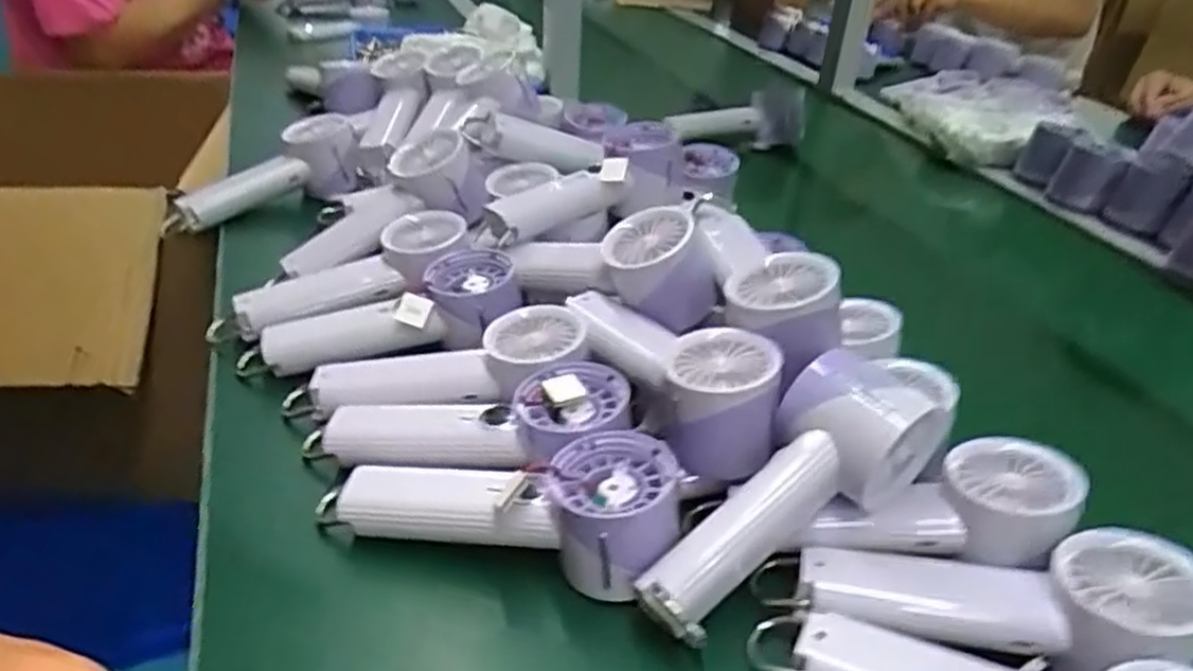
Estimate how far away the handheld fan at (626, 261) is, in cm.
55.6
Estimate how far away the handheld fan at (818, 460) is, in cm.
40.0
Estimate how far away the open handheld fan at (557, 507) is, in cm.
42.3
